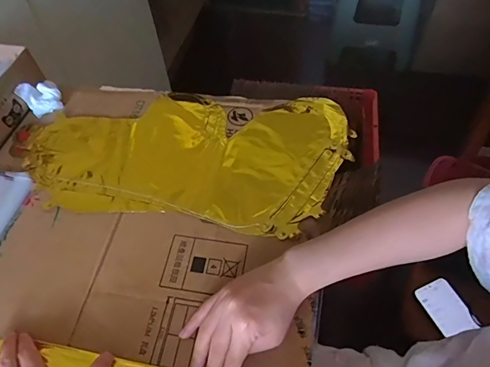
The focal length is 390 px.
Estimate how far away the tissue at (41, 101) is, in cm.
59.5
